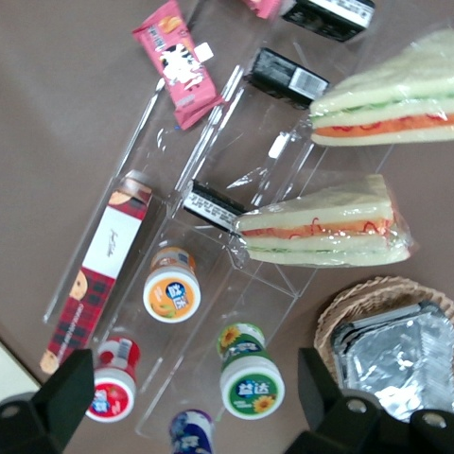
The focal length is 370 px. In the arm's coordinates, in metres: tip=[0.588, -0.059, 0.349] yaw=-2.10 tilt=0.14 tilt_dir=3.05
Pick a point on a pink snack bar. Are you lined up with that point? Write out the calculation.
Pink snack bar: at (164, 35)
Going straight down, the gripper lands at: (200, 202)
Error right in the picture: about -0.031 m
Error up in the picture: about 0.194 m
Picture right, in the arm's axes = (cos(yaw), sin(yaw)) = (cos(-2.10), sin(-2.10)) = (-0.505, -0.863)
Picture up, in the arm's axes = (-sin(yaw), cos(yaw)) = (0.863, -0.505)
Move = error right * picture right + error up * picture up = -0.031 * (-0.505, -0.863) + 0.194 * (0.863, -0.505) = (0.183, -0.071) m
Target = tip + move = (0.588, -0.059) + (0.183, -0.071) = (0.771, -0.130) m
Distance to move = sqrt(0.183^2 + (-0.071)^2) = 0.196 m
Lined up (within 0.02 m)? 0.196 >= 0.02, so no
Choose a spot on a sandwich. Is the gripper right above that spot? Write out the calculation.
Sandwich: at (445, 89)
Going straight down, the gripper lands at: (200, 202)
Error right in the picture: about 0.181 m
Error up in the picture: about 0.118 m
Picture right, in the arm's axes = (cos(yaw), sin(yaw)) = (cos(-2.10), sin(-2.10)) = (-0.505, -0.863)
Picture up, in the arm's axes = (-sin(yaw), cos(yaw)) = (0.863, -0.505)
Move = error right * picture right + error up * picture up = 0.181 * (-0.505, -0.863) + 0.118 * (0.863, -0.505) = (0.010, -0.216) m
Target = tip + move = (0.588, -0.059) + (0.010, -0.216) = (0.598, -0.275) m
Distance to move = sqrt(0.010^2 + (-0.216)^2) = 0.216 m
Lined up (within 0.02 m)? 0.216 >= 0.02, so no
